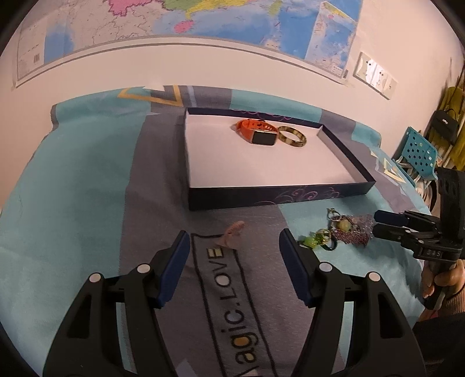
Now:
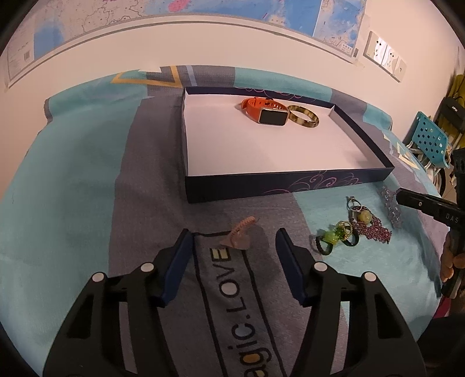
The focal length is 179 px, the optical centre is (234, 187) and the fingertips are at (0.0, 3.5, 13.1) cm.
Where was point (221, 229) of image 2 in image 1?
[217, 233]
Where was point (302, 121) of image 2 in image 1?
[291, 141]
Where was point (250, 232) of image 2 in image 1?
[241, 235]
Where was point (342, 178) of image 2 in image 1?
[323, 192]
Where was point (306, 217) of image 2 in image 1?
[289, 224]
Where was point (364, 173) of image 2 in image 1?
[345, 188]
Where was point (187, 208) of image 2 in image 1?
[188, 215]
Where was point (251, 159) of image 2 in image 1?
[244, 174]
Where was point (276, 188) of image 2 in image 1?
[264, 200]
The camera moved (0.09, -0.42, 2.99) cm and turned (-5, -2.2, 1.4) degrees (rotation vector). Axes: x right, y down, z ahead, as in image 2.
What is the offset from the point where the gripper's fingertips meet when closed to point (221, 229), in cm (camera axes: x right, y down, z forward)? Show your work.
Same point in image 1: (217, 233)
Lens distortion: small
Corrected for the turn = (217, 233) rotated by (5, 2.2, -1.4) degrees = (225, 217)
Shift in y = 217 - 229 = -12 px
Pixels from centre = 217 - 187 = 30 px
Depth = (focal length × move down - pixels from centre × move ahead) / shift = (179 × (-0.42) - 30 × 2.99) / (-12) = (-75.18 - 89.7) / (-12) = -164.88 / (-12) = 13.7 cm
Right of the camera = (x - centre x) × depth / focal length = (221 - 234) × 13.7 / 179 = -1.0 cm
Down from the camera = (y - centre y) × depth / focal length = (229 - 187) × 13.7 / 179 = 3.2 cm
From the fingertips = (right, down, depth) - fingertips = (-1.0, 3.2, 13.7) - (0.0, 3.5, 13.1) = (-1.0, -0.3, 0.6) cm
Would the fingertips close on that exact spot? maybe
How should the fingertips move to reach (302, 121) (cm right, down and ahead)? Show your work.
Same point in image 1: (291, 141)
Lens distortion: too large to triangulate
Depth by eye ≈ 25.4 cm
Right of the camera ≈ 10.9 cm
Down from the camera ≈ -10.4 cm
From the fingertips = (right, down, depth) - fingertips = (10.9, -10.4, 25.4) - (0.0, 3.5, 13.1) = (10.9, -13.9, 12.3) cm
Would the fingertips close on that exact spot? no
